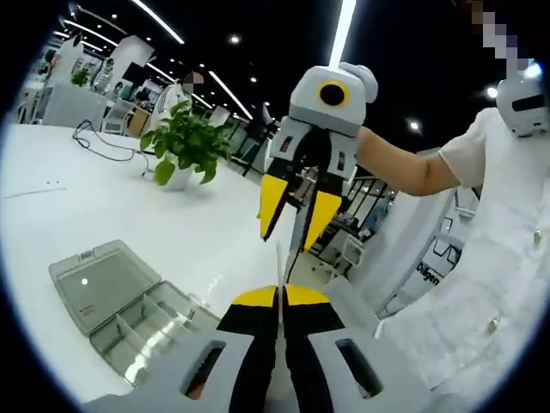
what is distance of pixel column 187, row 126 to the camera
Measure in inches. 21.0
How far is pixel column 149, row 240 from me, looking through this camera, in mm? 308
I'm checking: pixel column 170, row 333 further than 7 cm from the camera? Yes
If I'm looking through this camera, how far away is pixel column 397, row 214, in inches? 88.6
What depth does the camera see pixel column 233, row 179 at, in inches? 55.8
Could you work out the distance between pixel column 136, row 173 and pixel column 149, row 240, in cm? 37.6
